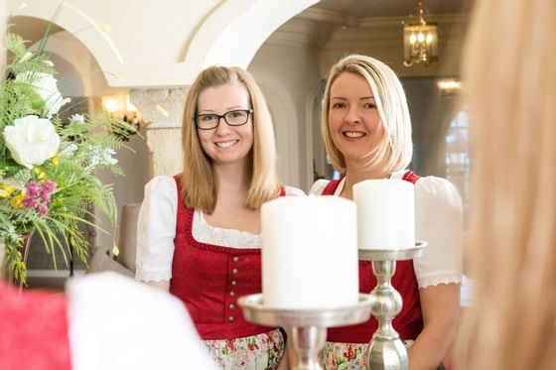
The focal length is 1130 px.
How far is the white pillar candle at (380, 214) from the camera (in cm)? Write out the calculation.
Edge pixels: (384, 179), (384, 250)
Physical span ≈ 10.3 cm
Span in pixels = 250 - 179 = 71 px
Distance = focal length * physical span / span in pixels = 1130 * 10.3 / 71 = 163.9 cm
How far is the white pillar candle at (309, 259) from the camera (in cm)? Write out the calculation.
Edge pixels: (309, 195), (309, 309)
Physical span ≈ 11.0 cm
Span in pixels = 309 - 195 = 114 px
Distance = focal length * physical span / span in pixels = 1130 * 11.0 / 114 = 109.0 cm
